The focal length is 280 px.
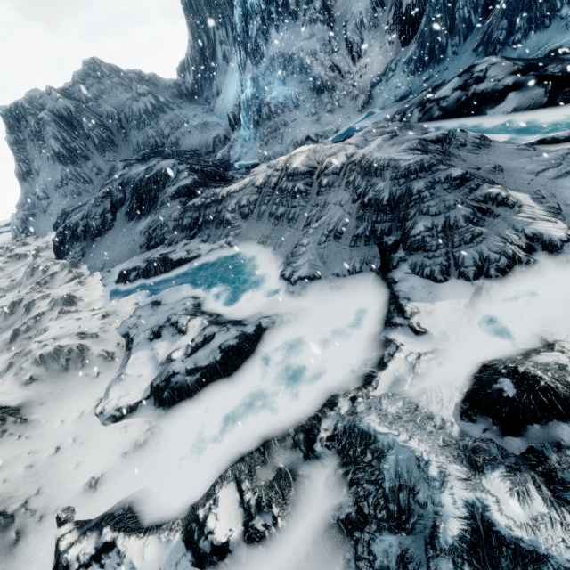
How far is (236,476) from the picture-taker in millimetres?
3863

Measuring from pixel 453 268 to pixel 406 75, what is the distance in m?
15.8

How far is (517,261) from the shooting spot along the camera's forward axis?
485 centimetres

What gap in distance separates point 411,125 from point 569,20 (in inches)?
276

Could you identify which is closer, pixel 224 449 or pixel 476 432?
pixel 476 432

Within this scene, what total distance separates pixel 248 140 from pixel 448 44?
489 inches

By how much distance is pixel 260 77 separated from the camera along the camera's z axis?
61.6ft

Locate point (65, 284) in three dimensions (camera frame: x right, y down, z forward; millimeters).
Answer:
(-10189, -21, 13227)

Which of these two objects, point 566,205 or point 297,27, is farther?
point 297,27

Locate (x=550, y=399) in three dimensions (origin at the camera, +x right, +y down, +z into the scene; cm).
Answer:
(278, 120, 298)

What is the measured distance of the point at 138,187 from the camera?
16.1 meters

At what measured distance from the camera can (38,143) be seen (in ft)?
92.7

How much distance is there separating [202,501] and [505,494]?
3482 mm

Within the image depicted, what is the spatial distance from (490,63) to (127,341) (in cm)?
1567

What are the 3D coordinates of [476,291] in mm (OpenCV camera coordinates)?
(3228, 113, 4816)

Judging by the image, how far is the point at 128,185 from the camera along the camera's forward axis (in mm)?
18516

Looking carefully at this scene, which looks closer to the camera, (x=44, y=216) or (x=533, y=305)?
(x=533, y=305)

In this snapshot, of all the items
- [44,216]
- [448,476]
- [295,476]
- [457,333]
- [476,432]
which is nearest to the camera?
[448,476]

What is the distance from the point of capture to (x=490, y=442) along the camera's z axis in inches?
123

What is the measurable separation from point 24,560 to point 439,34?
895 inches

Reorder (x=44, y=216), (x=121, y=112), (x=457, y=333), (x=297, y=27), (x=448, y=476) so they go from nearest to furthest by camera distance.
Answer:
(x=448, y=476), (x=457, y=333), (x=297, y=27), (x=44, y=216), (x=121, y=112)

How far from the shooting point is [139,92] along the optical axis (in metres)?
27.4

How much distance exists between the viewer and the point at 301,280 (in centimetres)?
678
